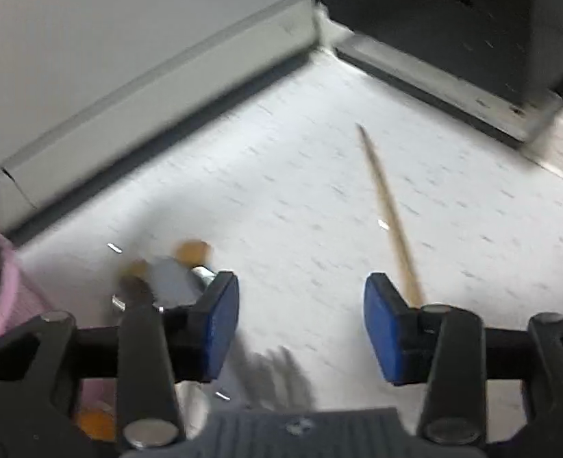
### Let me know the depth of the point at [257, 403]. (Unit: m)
0.247 meters

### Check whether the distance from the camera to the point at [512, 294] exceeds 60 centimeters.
no

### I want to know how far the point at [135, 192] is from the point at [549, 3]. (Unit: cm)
30.1 centimeters

